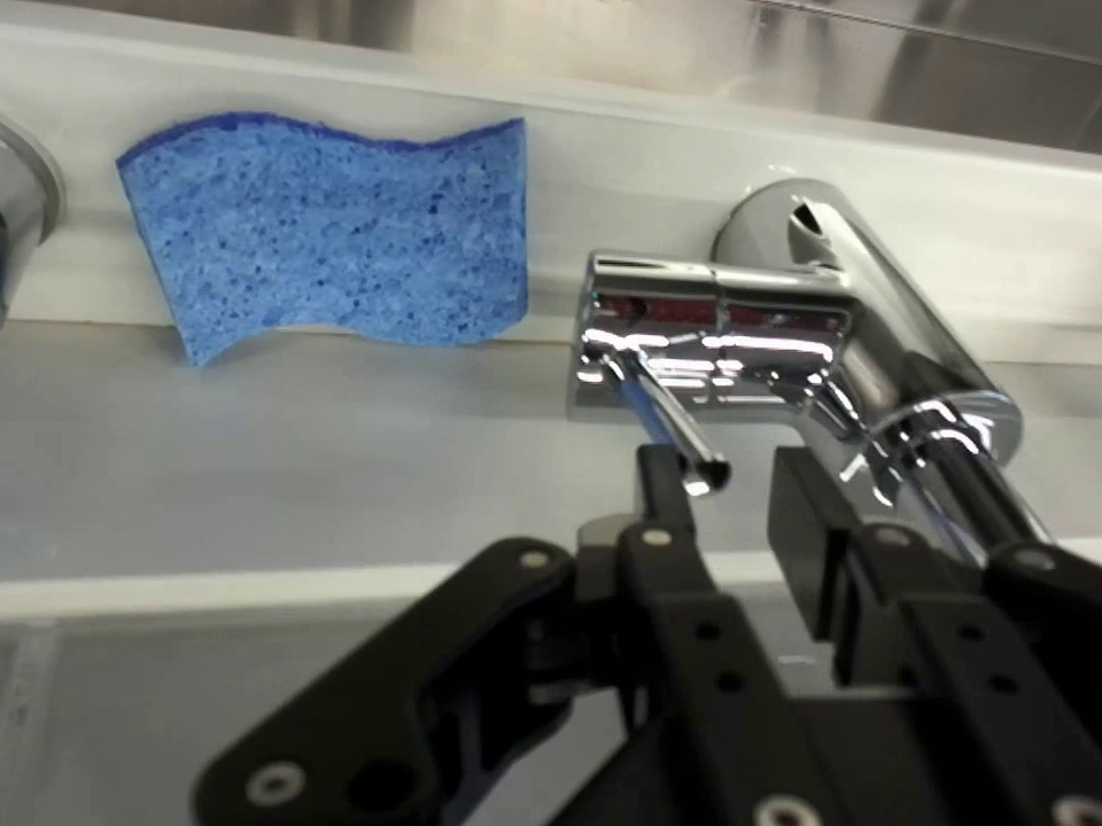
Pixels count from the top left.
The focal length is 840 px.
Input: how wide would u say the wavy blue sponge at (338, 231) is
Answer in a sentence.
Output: To grasp the wavy blue sponge at (338, 231), the gripper must open about 2.4 inches.
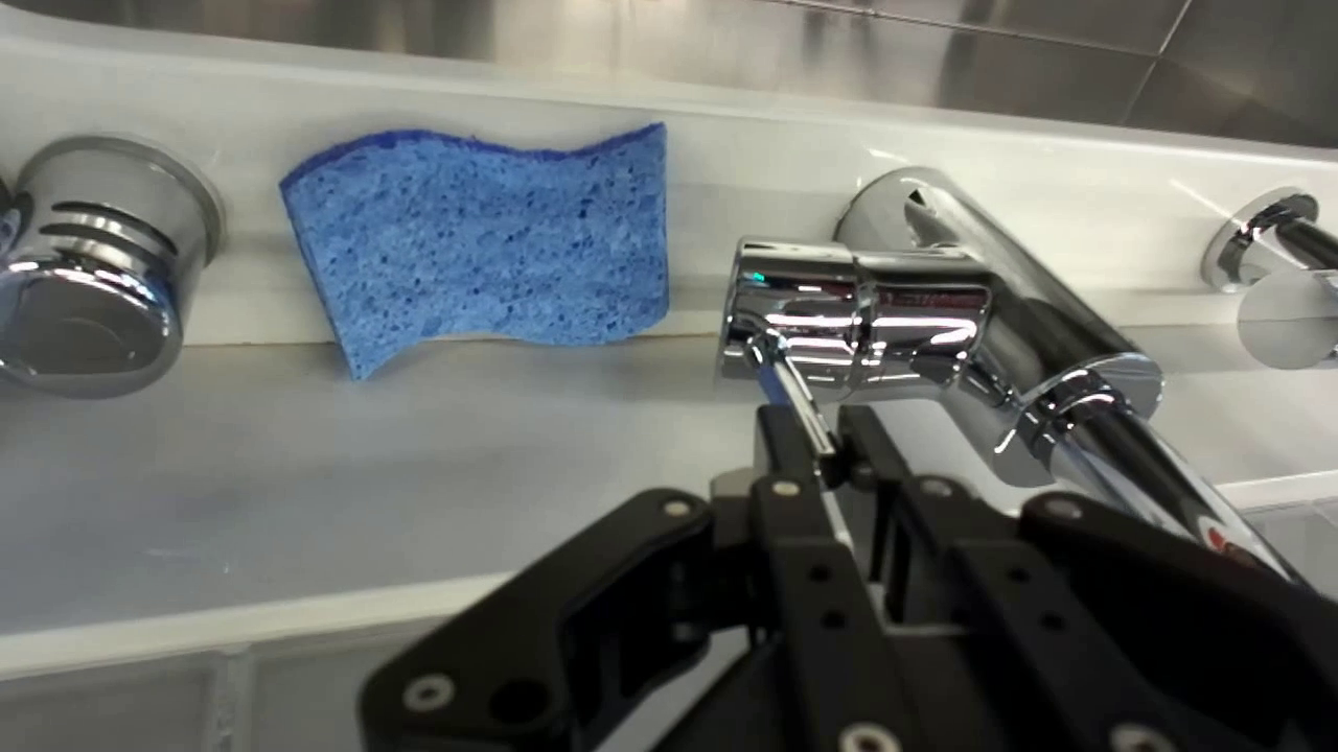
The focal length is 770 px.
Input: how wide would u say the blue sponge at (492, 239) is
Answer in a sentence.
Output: To grasp the blue sponge at (492, 239), the gripper must open about 2.5 inches.
